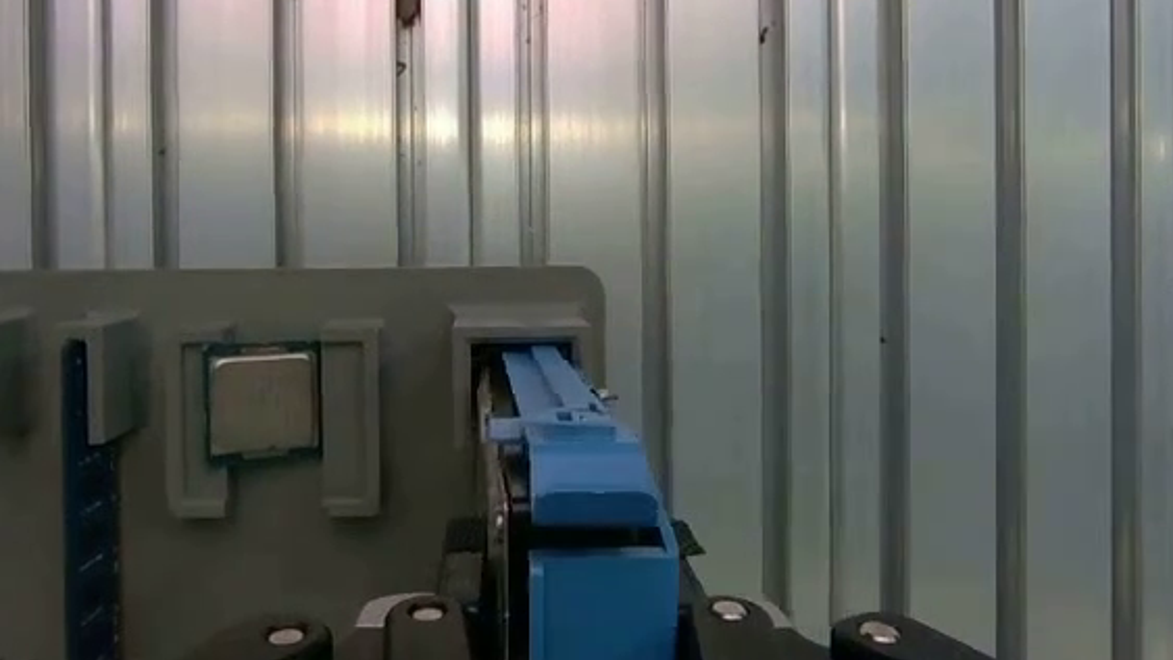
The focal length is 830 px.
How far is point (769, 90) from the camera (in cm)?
27.8
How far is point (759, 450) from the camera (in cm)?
27.4
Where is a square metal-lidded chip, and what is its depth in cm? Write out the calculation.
Pixel: (259, 388)
Edge pixels: (260, 346), (264, 456)
Apparent size = √((264 - 260)² + (456 - 346)²) = 110 px
Physical size ≈ 3.4 cm
Distance = focal length × physical size / apparent size = 830 × 3.4 / 110 = 25.7 cm
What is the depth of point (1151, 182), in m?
0.277
